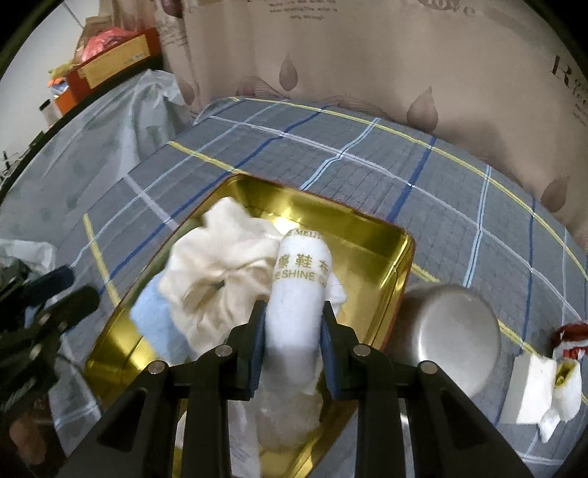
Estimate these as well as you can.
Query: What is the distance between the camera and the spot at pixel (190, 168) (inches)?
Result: roughly 11.9 inches
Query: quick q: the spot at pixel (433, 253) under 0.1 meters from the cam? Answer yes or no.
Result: no
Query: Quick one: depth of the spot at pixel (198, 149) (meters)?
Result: roughly 0.333 meters
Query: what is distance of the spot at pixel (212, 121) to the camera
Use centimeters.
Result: roughly 39.4 centimeters
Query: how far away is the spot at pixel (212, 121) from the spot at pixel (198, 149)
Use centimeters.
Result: roughly 11.4 centimeters
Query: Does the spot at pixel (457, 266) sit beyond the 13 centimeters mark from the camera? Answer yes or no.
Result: yes
